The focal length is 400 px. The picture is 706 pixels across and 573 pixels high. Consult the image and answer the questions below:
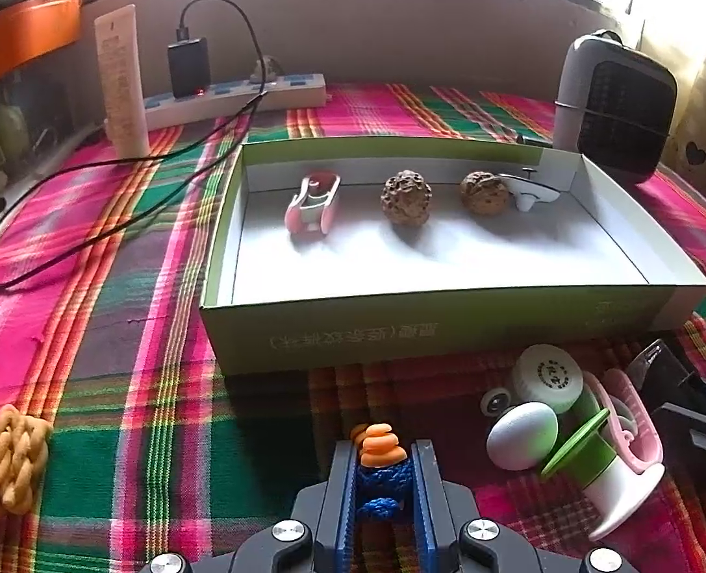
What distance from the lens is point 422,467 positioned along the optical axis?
0.097 metres

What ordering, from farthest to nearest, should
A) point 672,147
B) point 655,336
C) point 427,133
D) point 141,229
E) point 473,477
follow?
1. point 672,147
2. point 427,133
3. point 141,229
4. point 655,336
5. point 473,477

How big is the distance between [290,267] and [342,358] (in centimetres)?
6.5

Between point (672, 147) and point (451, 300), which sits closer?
point (451, 300)

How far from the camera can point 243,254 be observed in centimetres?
20.1

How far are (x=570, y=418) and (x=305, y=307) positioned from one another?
0.332ft

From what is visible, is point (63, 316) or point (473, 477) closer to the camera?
point (473, 477)

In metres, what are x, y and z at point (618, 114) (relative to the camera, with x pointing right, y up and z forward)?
(0.222, 0.161, 0.269)

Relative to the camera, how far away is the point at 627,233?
0.213 m

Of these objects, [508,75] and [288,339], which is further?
[508,75]

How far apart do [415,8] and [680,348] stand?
0.559 meters

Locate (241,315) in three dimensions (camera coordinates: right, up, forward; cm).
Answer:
(-3.6, -0.9, 12.7)

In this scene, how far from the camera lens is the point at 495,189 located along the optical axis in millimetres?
223

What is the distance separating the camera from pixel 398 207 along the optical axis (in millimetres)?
207

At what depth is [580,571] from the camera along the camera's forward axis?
55mm

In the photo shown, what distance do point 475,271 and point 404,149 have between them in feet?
0.322

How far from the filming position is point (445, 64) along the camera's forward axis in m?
0.544

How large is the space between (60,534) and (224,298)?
0.117m

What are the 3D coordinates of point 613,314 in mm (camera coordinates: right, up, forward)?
(114, -8, 149)

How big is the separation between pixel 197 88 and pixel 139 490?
425 mm

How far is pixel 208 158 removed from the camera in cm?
30.7

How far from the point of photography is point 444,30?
0.511m

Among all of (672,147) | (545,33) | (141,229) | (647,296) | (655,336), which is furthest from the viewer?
(672,147)
